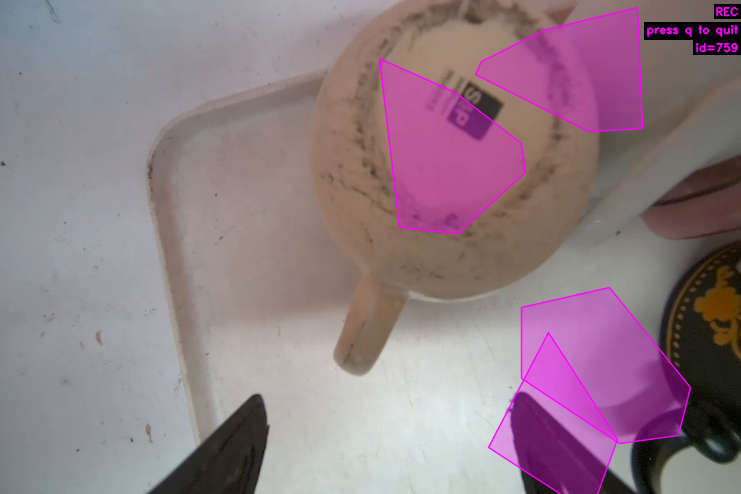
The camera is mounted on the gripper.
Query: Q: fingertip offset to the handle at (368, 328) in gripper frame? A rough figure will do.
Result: 4 mm left, 19 mm up and 15 mm forward
